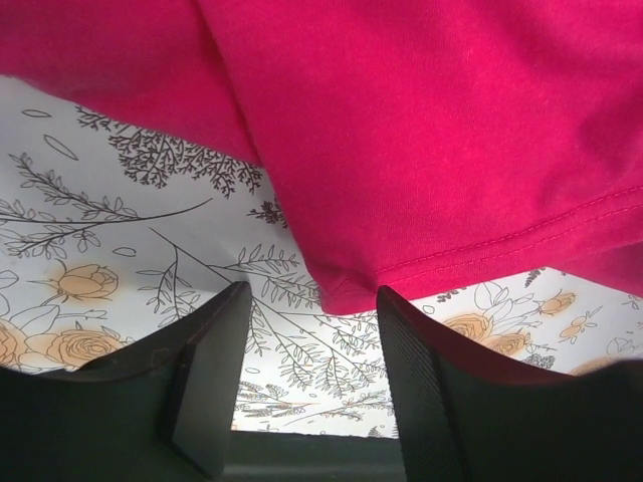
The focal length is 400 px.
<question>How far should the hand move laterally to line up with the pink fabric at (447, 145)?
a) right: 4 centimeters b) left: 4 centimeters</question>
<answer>a</answer>
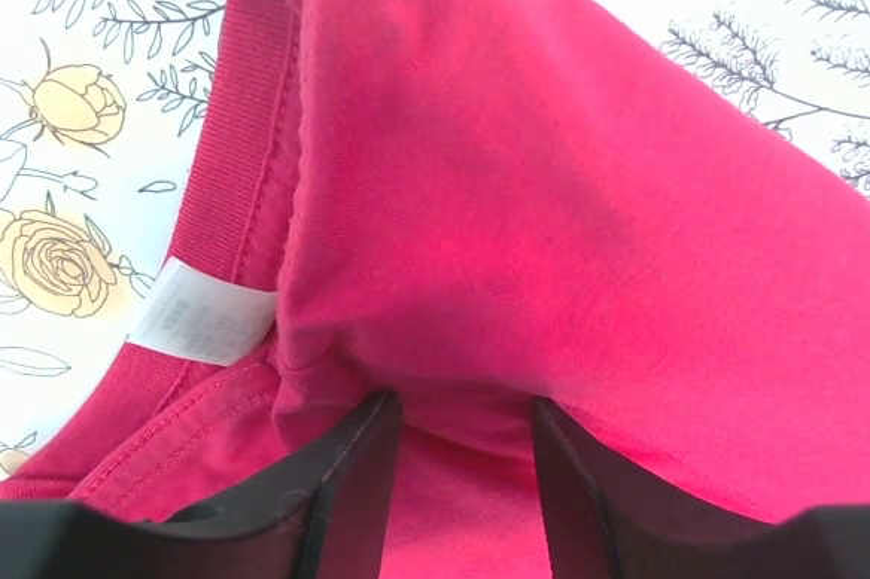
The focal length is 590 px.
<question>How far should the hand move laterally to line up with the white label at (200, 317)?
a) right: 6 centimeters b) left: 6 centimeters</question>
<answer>b</answer>
